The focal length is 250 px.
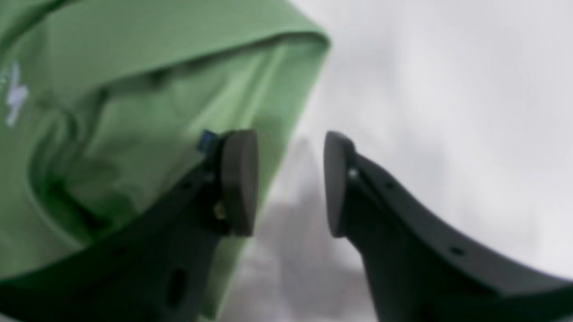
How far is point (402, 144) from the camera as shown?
0.462 feet

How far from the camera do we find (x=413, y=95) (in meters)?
0.144

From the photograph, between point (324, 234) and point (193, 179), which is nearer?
point (193, 179)

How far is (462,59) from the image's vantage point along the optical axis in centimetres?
14.4

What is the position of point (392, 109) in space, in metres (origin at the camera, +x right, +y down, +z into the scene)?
(0.061, -0.030, 0.143)

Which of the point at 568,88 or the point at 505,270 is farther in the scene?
the point at 568,88

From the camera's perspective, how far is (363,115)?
0.474 feet

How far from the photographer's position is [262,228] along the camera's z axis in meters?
0.139

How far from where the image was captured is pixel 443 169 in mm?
138

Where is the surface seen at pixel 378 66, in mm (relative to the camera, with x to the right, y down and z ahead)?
(54, -56, 147)

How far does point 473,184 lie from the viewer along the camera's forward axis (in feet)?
0.447

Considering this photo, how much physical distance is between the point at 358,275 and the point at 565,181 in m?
0.121

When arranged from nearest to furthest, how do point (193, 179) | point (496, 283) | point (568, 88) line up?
point (496, 283) → point (193, 179) → point (568, 88)

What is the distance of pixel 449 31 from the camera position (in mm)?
146

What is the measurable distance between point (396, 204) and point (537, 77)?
0.141 meters

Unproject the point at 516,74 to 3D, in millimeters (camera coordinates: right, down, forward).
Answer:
(130, -49, 139)

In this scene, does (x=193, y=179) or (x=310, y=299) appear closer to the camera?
(x=193, y=179)

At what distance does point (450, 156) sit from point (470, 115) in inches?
1.06

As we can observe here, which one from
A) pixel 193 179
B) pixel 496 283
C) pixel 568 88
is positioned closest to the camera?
pixel 496 283

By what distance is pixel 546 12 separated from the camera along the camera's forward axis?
0.454 feet

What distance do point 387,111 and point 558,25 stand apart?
10.7 centimetres

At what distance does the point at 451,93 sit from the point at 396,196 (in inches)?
4.22

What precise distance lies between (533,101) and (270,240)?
0.539ft
